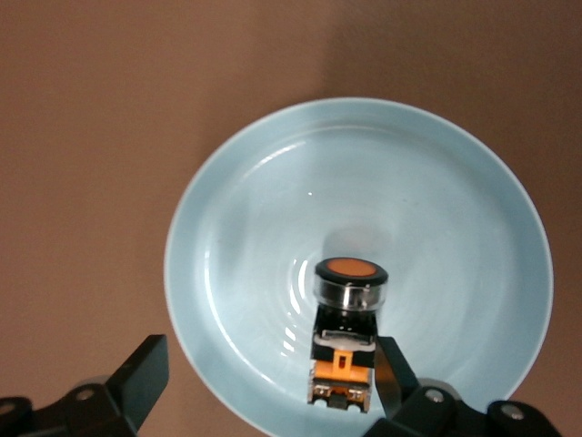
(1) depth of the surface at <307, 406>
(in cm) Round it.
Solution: 20 centimetres.
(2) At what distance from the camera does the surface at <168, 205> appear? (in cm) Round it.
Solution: 20 centimetres.
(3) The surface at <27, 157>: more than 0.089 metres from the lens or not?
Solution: Yes.
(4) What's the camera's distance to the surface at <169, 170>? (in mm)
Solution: 193 millimetres.
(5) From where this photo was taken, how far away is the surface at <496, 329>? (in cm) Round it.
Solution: 17 centimetres.
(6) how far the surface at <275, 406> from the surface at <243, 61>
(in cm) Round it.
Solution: 19 centimetres.
